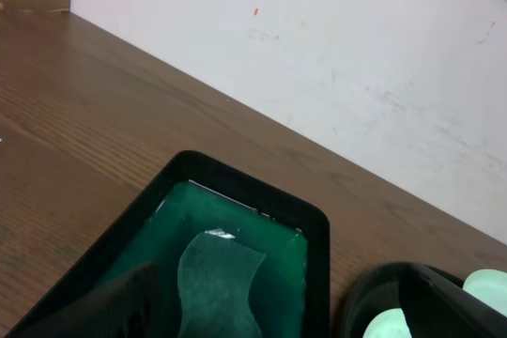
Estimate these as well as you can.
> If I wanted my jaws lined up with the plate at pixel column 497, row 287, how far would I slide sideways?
Right 29.1 centimetres
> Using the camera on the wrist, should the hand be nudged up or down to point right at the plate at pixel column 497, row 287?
Down
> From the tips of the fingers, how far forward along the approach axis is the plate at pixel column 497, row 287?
22.5 centimetres
